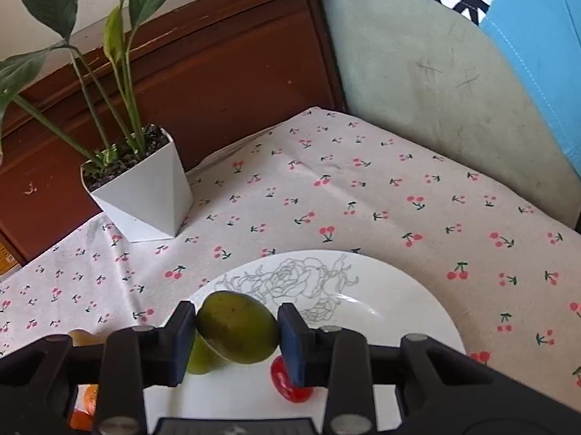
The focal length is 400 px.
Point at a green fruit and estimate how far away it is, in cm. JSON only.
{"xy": [234, 324], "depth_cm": 13.3}
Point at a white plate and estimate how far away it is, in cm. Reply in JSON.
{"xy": [361, 293], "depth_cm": 23.4}
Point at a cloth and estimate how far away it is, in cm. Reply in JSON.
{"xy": [537, 303], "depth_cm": 18.2}
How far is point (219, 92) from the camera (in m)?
0.412
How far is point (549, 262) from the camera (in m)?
0.194
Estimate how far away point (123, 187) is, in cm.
32.3
